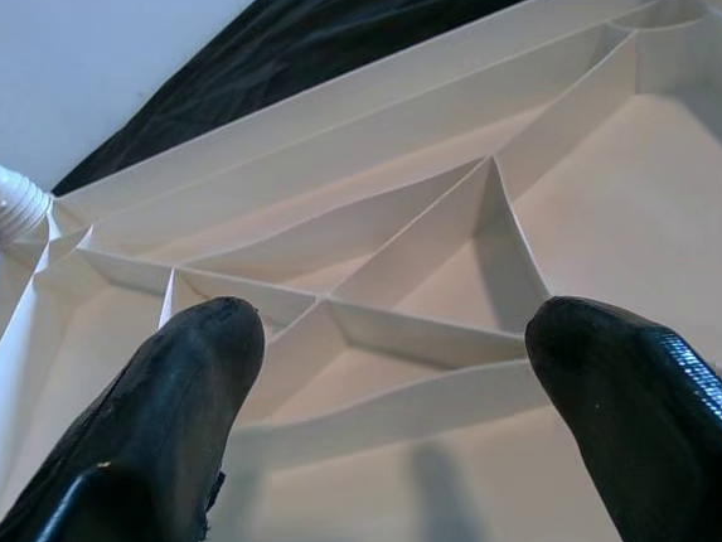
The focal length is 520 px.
- depth at the spot at pixel (475, 38): 26.7 centimeters
- the spot at pixel (476, 531)-to-spot at pixel (674, 183) depth gap: 5.2 centimeters
- lens-to-spot at pixel (509, 53) distance: 26.1 centimeters
- depth to the spot at pixel (638, 197): 18.9 centimeters
- the spot at pixel (638, 197) to the spot at pixel (475, 38) straight line: 12.8 centimeters
- the spot at pixel (175, 295) depth from viewpoint: 22.4 centimeters
- the spot at pixel (473, 271) camera distance: 19.9 centimeters
- the spot at pixel (674, 183) → the spot at pixel (473, 271) length: 7.8 centimeters
